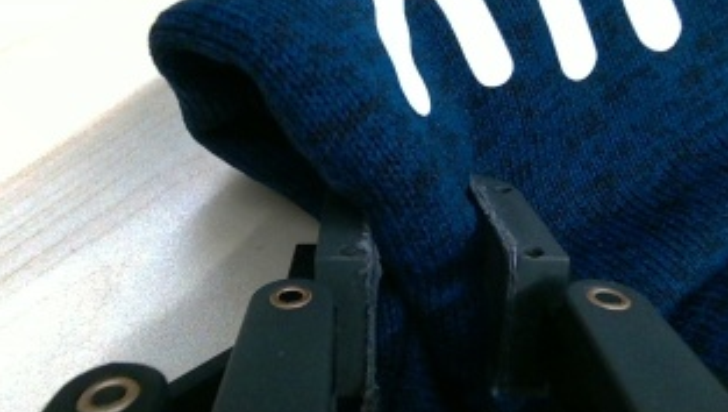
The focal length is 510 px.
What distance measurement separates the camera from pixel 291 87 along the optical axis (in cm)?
7.7

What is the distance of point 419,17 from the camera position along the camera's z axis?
0.309 feet

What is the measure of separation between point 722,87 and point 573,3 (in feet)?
0.155

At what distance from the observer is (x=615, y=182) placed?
0.108m

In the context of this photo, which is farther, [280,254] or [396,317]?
[280,254]

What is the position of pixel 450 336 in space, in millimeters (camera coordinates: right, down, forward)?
(15, 22, 88)

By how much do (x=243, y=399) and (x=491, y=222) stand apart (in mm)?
49

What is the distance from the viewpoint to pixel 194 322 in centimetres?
10.7

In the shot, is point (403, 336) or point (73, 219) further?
point (73, 219)

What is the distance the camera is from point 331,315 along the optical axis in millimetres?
68

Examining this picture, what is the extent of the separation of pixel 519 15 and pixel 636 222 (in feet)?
0.165

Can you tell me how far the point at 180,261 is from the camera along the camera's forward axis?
111mm

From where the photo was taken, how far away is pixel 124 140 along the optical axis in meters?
0.120

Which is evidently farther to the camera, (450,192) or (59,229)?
(59,229)

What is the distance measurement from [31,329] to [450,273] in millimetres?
81

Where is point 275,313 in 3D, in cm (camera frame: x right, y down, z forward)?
(-1.2, 1.4, 6.8)

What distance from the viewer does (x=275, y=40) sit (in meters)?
0.076

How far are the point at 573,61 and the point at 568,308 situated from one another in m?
0.065

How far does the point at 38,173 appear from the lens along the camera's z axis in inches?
4.41

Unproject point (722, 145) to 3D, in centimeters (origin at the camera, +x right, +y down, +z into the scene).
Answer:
(8.6, -1.5, 11.8)
